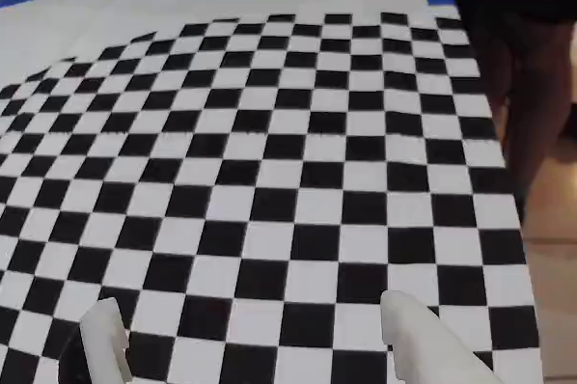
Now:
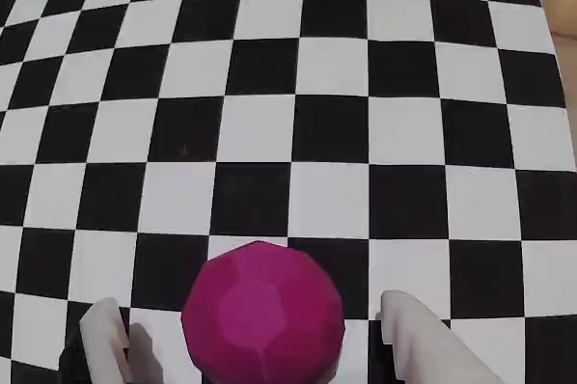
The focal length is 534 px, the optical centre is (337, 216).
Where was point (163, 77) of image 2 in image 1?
[229, 326]
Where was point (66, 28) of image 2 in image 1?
[140, 265]
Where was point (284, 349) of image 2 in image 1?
out of view
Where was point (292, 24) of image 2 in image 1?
[330, 292]
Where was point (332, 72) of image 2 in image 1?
[360, 333]
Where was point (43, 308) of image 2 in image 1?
out of view
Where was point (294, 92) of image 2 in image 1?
[332, 348]
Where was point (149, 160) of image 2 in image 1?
out of view
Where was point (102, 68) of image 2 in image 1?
[176, 309]
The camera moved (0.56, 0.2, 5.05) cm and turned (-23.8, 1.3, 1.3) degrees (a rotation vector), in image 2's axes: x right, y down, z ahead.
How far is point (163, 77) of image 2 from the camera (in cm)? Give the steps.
Match in image 1: (229, 326)
Lens distortion: too large to triangulate
Estimated depth ≈ 14.5 cm
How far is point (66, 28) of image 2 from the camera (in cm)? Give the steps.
Match in image 1: (140, 265)
Lens distortion: too large to triangulate
Estimated depth ≈ 15.1 cm
